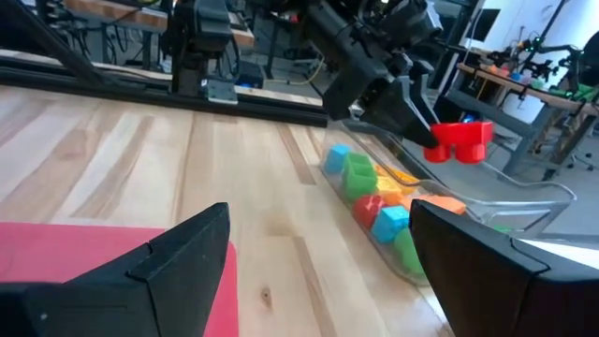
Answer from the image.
The point at (x=132, y=43) is how far from the camera?
A: 3.43 m
B: 2.28 m
Answer: B
Estimate, in the real 3D scene, the distance from the point at (x=584, y=107) to the point at (x=188, y=80).
A: 1.78 m
B: 0.96 m
C: 0.52 m
D: 3.31 m
Answer: D
Need the farther of the point at (x=151, y=303) and the point at (x=584, y=107) from the camera.
A: the point at (x=151, y=303)
B: the point at (x=584, y=107)
Answer: B
Let me know how far beyond the point at (x=384, y=210) the point at (x=486, y=77) sits along the viewing direction.
A: 4.79 m
B: 2.75 m
Answer: B
At what distance from the camera does the point at (x=475, y=93) appear?
A: 1.56 m
B: 3.30 m
Answer: B
Let me know the depth of the point at (x=188, y=80).
A: 0.80 m
B: 0.50 m
C: 0.32 m
D: 1.28 m
Answer: B
